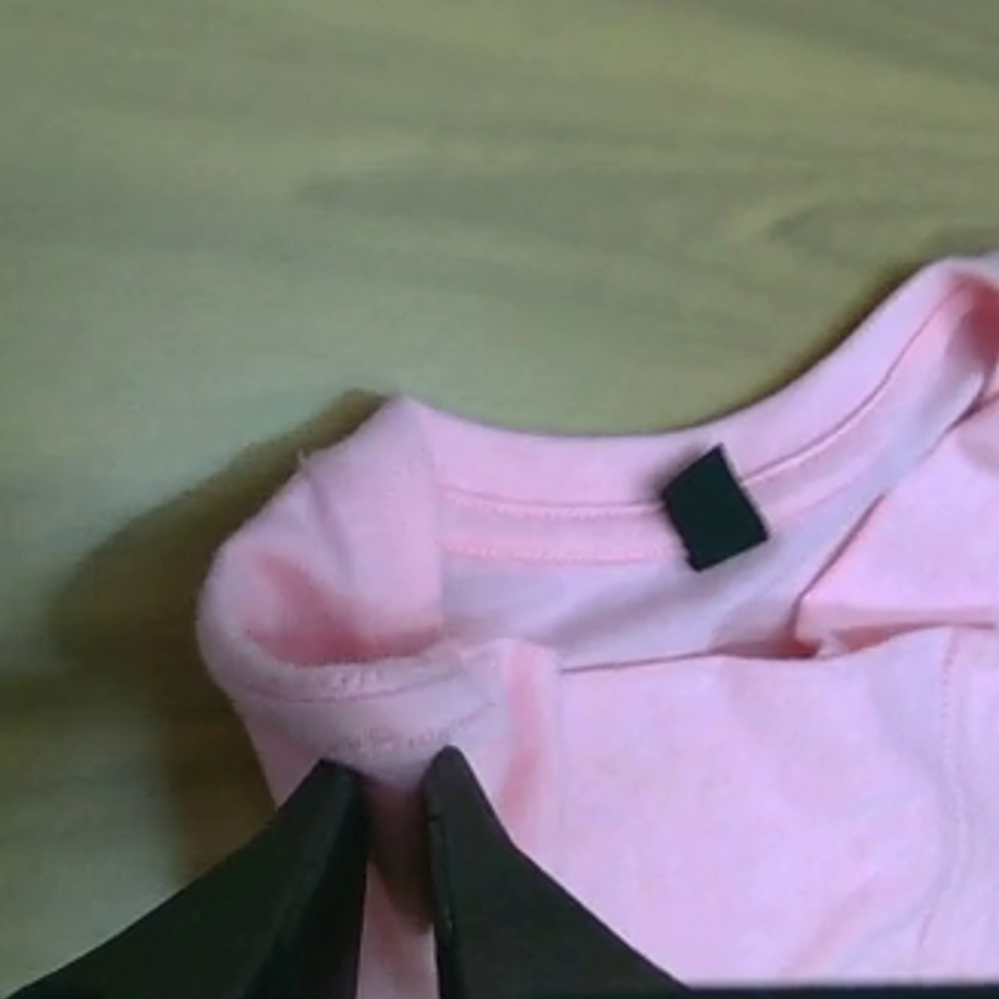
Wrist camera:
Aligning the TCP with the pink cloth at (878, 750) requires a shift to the right.
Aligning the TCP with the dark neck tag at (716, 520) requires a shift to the right.
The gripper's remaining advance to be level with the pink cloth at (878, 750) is 5.5 centimetres.
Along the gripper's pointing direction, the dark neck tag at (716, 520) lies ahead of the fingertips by 6.9 centimetres.
